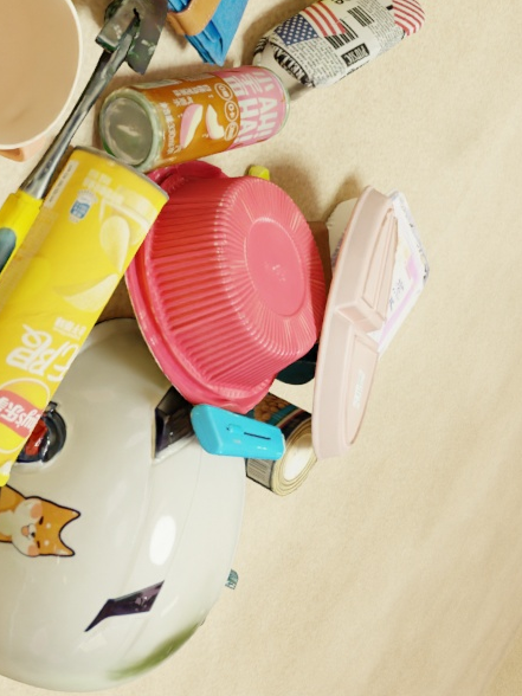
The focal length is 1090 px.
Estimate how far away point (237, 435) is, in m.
0.77
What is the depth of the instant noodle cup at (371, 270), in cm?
105.4
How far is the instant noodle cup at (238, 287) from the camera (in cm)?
78.4
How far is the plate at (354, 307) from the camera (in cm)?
89.2
